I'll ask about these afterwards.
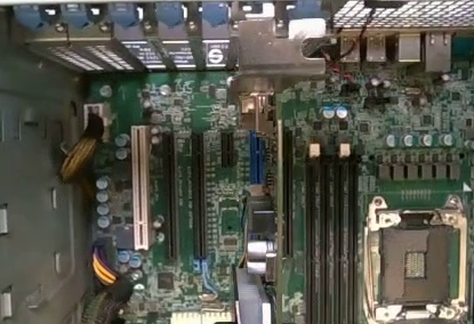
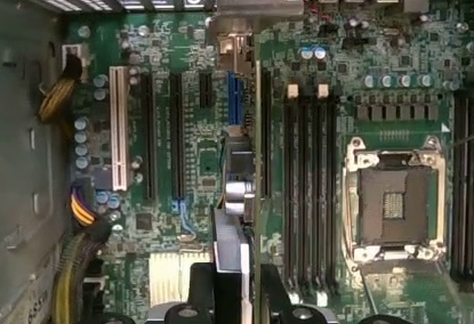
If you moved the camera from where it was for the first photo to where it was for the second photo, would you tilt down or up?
Down
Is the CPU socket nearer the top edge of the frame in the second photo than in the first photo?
Yes
